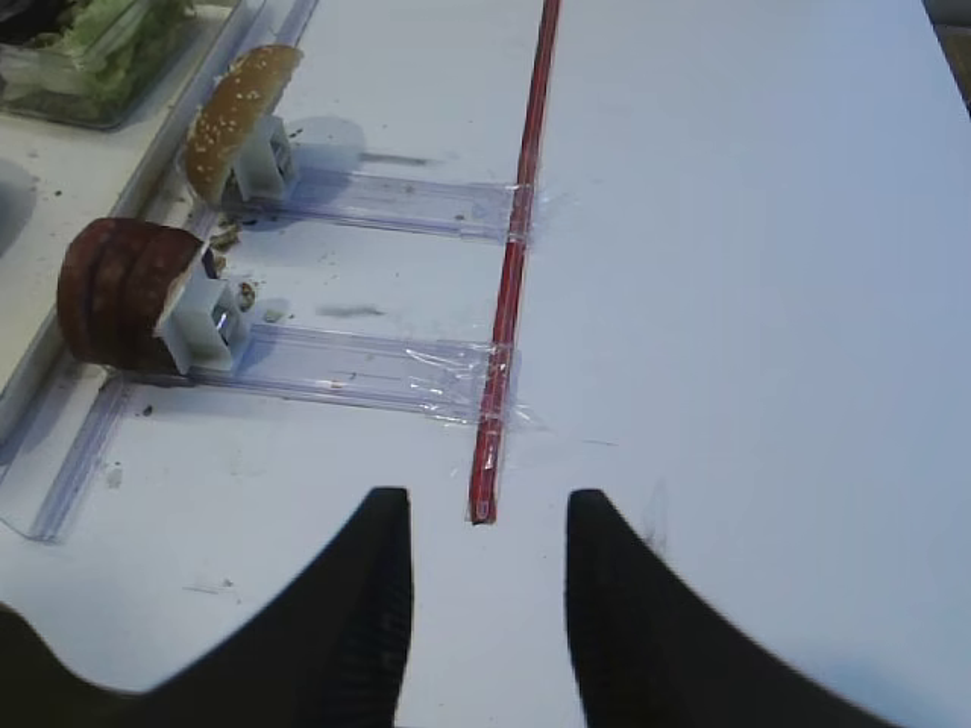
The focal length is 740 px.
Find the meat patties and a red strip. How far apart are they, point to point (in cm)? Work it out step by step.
Meat patties: pixel (114, 288), depth ≈ 29.0 cm
Red strip: pixel (507, 288), depth ≈ 36.8 cm
Offset across the image ≈ 15.5 cm
Depth offset = 36.8 - 29.0 = 7.8 cm
Straight-line distance = √(offset across the image² + depth offset²) = √(15.5² + 7.8²) = 17.4 cm
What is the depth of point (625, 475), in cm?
31.1
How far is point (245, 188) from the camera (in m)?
0.381
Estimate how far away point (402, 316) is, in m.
0.357
